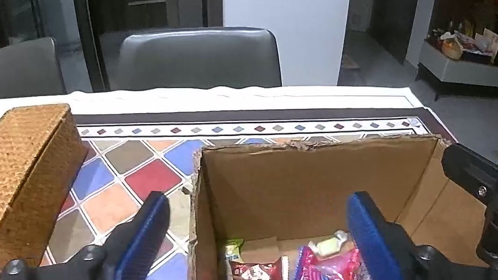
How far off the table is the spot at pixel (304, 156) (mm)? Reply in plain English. Its height is 139 mm.
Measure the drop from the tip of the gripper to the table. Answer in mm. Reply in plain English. The drop is 191 mm.
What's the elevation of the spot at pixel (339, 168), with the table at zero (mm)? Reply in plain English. Its height is 122 mm.
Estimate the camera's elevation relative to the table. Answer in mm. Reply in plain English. It's 294 mm up.
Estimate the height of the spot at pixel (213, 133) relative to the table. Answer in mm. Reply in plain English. Its height is 0 mm.
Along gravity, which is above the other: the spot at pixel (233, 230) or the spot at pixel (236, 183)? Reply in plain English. The spot at pixel (236, 183) is higher.
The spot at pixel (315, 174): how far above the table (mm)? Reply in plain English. Its height is 117 mm.
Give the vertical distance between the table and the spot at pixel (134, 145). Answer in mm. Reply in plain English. Its height is 0 mm.
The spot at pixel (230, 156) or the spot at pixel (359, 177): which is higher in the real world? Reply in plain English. It's the spot at pixel (230, 156).
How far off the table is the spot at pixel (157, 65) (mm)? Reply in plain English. It's 41 mm up.
